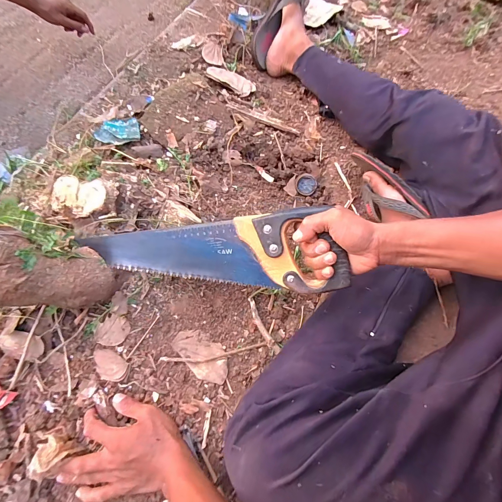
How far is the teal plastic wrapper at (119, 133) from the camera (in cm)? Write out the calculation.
Endpoints: (93, 134), (140, 130)
Physical size ≈ 9.4 cm
Size in the image = √((140 − 93)² + (134 − 130)²) = 47 px
Focal length ≈ 280 px
Distance = focal length × physical size / size in the image = 280 × 9.4 / 47 = 56.0 cm
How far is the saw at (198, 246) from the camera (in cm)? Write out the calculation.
Endpoints: (78, 244), (329, 208)
Physical size ≈ 35.6 cm
Size in the image = √((329 − 78)² + (244 − 208)²) = 254 px
Distance = focal length × physical size / size in the image = 280 × 35.6 / 254 = 39.2 cm
